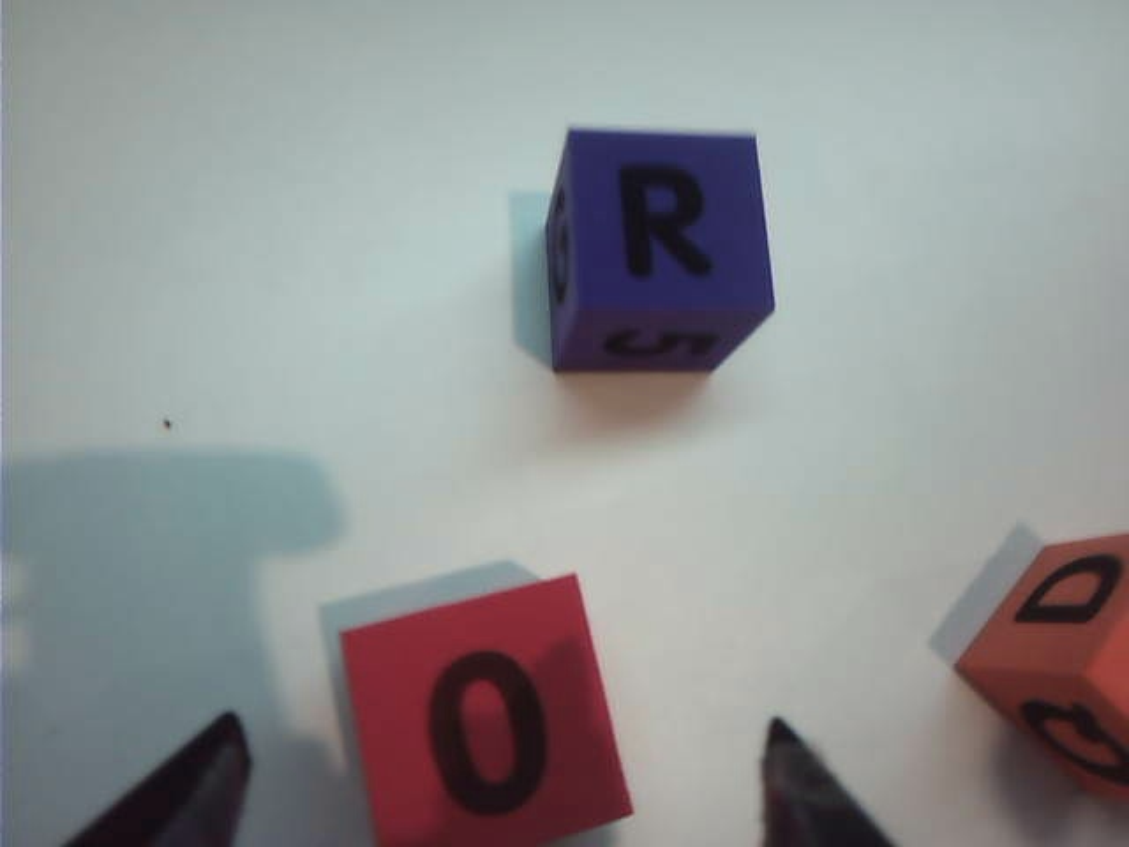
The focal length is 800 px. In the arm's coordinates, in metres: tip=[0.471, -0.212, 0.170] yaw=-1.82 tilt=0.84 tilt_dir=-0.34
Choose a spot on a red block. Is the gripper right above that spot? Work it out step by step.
Red block: pixel (480, 706)
Where the gripper would land: (493, 726)
Gap right in the picture ≈ -0.003 m
Gap up in the picture ≈ 0.003 m
Picture right, in the arm's axes = (cos(yaw), sin(yaw)) = (cos(-1.82), sin(-1.82)) = (-0.247, -0.969)
Picture up, in the arm's axes = (-sin(yaw), cos(yaw)) = (0.969, -0.247)
Move = gap right × picture right + gap up × picture up = -0.003 × (-0.247, -0.969) + 0.003 × (0.969, -0.247) = (0.004, 0.002) m
Goal = tip + move = (0.471, -0.212) + (0.004, 0.002) = (0.475, -0.210) m
Length of the move = √(0.004² + 0.002²) = 0.004 m
Lined up (within 0.02 m)? 0.004 < 0.02, so yes
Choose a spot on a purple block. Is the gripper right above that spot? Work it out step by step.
Purple block: pixel (657, 237)
Where the gripper would land: (493, 726)
Gap right in the picture ≈ 0.034 m
Gap up in the picture ≈ 0.115 m
Picture right, in the arm's axes = (cos(yaw), sin(yaw)) = (cos(-1.82), sin(-1.82)) = (-0.247, -0.969)
Picture up, in the arm's axes = (-sin(yaw), cos(yaw)) = (0.969, -0.247)
Move = gap right × picture right + gap up × picture up = 0.034 × (-0.247, -0.969) + 0.115 × (0.969, -0.247) = (0.103, -0.061) m
Goal = tip + move = (0.471, -0.212) + (0.103, -0.061) = (0.574, -0.273) m
Length of the move = √(0.103² + (-0.061)²) = 0.120 m
Lined up (within 0.02 m)? 0.120 ≥ 0.02, so no
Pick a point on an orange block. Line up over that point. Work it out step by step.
Orange block: pixel (1048, 660)
Where the gripper would land: (493, 726)
Gap right in the picture ≈ 0.137 m
Gap up in the picture ≈ 0.018 m
Picture right, in the arm's axes = (cos(yaw), sin(yaw)) = (cos(-1.82), sin(-1.82)) = (-0.247, -0.969)
Picture up, in the arm's axes = (-sin(yaw), cos(yaw)) = (0.969, -0.247)
Move = gap right × picture right + gap up × picture up = 0.137 × (-0.247, -0.969) + 0.018 × (0.969, -0.247) = (-0.016, -0.137) m
Goal = tip + move = (0.471, -0.212) + (-0.016, -0.137) = (0.455, -0.349) m
Length of the move = √((-0.016)² + (-0.137)²) = 0.138 m
Lined up before moving (within 0.02 m)? 0.138 ≥ 0.02, so no
